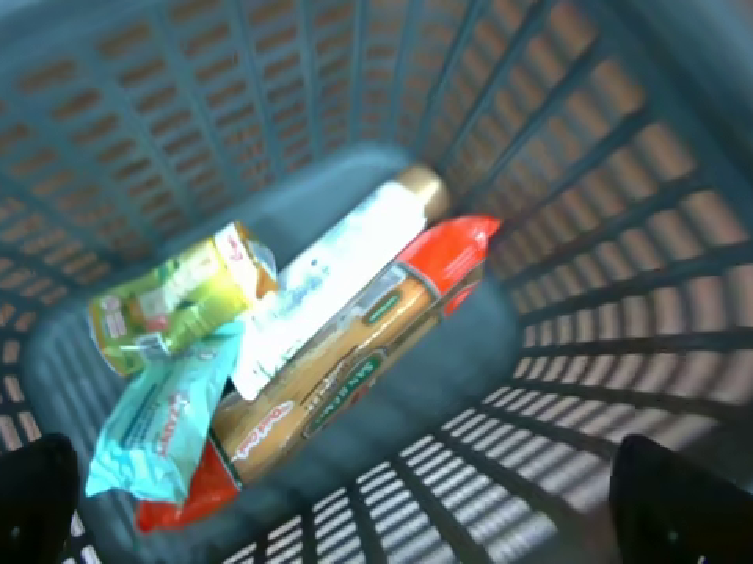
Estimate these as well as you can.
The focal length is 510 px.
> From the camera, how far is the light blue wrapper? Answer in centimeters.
32.5 cm from the camera.
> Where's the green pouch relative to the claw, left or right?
Pretty sure it's left.
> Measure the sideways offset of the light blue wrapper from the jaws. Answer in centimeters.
My estimate is 11.6 cm to the left.
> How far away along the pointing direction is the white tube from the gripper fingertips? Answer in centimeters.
Around 26.6 cm forward.
